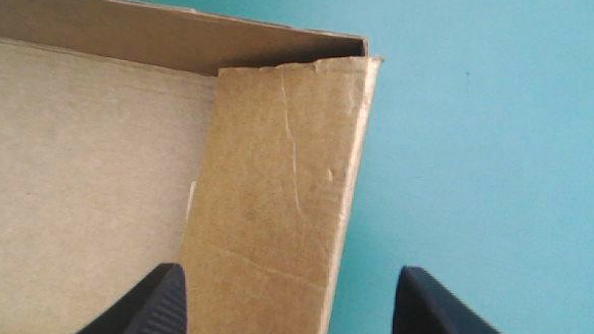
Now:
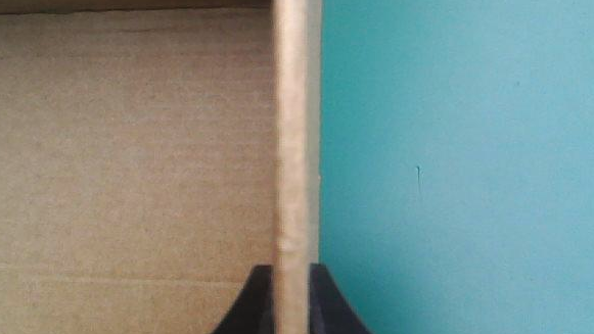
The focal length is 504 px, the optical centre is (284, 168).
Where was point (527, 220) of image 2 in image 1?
[578, 149]
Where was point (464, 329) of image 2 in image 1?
[502, 260]
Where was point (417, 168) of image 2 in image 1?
[466, 79]
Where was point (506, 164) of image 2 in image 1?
[565, 84]
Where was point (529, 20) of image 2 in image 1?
out of view
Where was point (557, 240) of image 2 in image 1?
out of view
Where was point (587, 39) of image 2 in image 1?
out of view
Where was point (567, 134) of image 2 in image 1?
out of view
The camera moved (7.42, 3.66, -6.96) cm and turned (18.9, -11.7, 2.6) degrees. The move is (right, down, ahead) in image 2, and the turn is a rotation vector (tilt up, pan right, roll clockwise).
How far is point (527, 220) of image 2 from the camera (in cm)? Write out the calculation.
Match in image 1: (578, 149)
Lens distortion: small
Without the rotation = (578, 149) rotated by (-18.9, 11.7, -2.6) degrees = (758, 312)
Disparity in x = 758 − 527 = 231 px
Pixels from centre = 758 − 284 = 474 px
Depth = (focal length × move right − pixels from centre × move ahead) ÷ disparity = (504 × 7.42 − 474 × (-6.96)) ÷ 231 = (3739.68 − (-3299.04)) ÷ 231 = 7038.72 ÷ 231 = 30.5 cm
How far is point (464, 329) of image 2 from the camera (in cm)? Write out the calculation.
Match in image 1: (502, 260)
Lens distortion: small
Without the rotation = (502, 260) rotated by (-18.9, 11.7, -2.6) degrees = (690, 461)
Disparity in x = 690 − 464 = 226 px
Pixels from centre = 690 − 284 = 406 px
Depth = (focal length × move right − pixels from centre × move ahead) ÷ disparity = (504 × 7.42 − 406 × (-6.96)) ÷ 226 = (3739.68 − (-2825.76)) ÷ 226 = 6565.44 ÷ 226 = 29.1 cm
